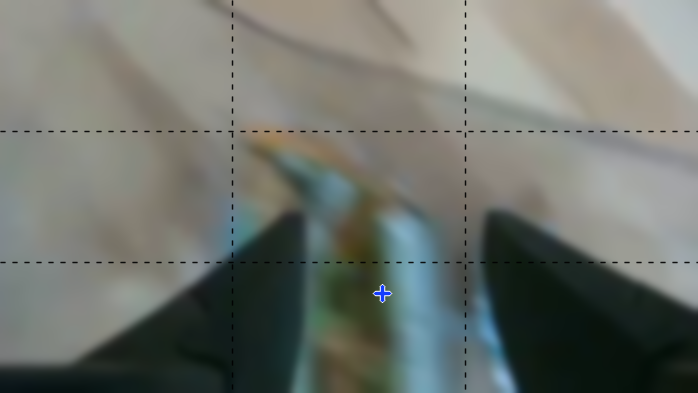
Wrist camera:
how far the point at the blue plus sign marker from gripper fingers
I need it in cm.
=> 10.1 centimetres.
